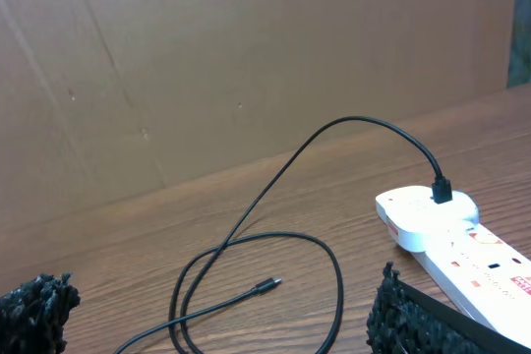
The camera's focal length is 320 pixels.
By how much, and which way, is the plug at (442, 187) off to the side of the gripper? Use cm. Return JSON. Use signs: + is left.
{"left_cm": -19.0}

From the wrist camera view, how far is the strip at (462, 250) from the fingertips? Use cm. Return JSON.
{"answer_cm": 27.0}

Does the TCP fall short of the plug at (442, 187) after 25 cm along its heading? Return JSON.
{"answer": false}

